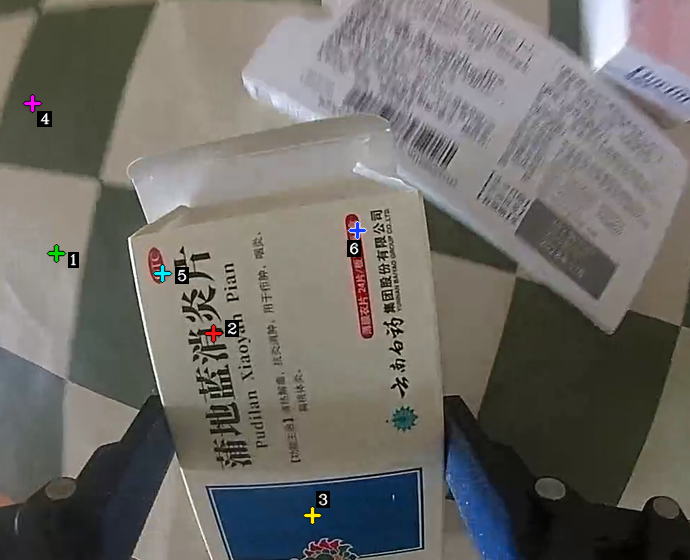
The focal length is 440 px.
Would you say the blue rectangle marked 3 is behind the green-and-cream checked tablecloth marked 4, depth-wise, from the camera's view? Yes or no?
No.
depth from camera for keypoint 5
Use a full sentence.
The estimated depth of keypoint 5 from the camera is 10.1 cm.
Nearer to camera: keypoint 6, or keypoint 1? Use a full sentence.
For keypoint 6 versus keypoint 1, closer to the camera is keypoint 6.
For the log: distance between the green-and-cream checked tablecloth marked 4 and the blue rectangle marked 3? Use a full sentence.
distance from the green-and-cream checked tablecloth marked 4 to the blue rectangle marked 3 is roughly 24.0 cm
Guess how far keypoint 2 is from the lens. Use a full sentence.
Keypoint 2 lies at roughly 10.4 cm from the camera.
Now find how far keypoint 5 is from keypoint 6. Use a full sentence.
A straight line from keypoint 6 to keypoint 5 would be 5.0 cm long.
